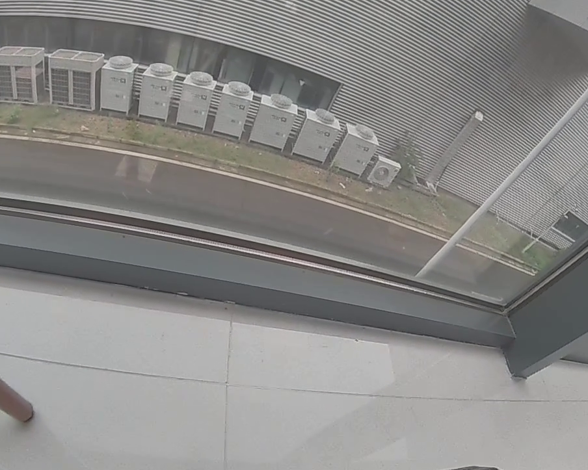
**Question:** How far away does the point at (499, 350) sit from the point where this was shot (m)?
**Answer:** 0.695 m.

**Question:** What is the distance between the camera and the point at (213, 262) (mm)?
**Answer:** 535 mm.

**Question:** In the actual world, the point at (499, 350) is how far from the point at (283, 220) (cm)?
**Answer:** 60.3 cm.

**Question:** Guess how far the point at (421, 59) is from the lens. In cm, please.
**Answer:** 38.7 cm.

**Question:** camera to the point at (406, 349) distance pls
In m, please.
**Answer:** 0.598 m.

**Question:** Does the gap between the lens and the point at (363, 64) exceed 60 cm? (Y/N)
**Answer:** N.

